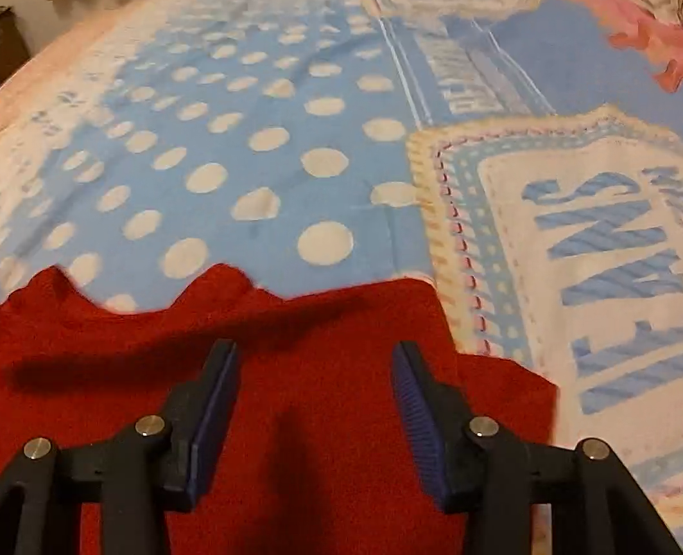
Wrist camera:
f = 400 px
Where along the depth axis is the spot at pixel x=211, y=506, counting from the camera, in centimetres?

13.6

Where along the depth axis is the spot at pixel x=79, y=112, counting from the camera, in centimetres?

40.4

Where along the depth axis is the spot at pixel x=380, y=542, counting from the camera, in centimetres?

12.4

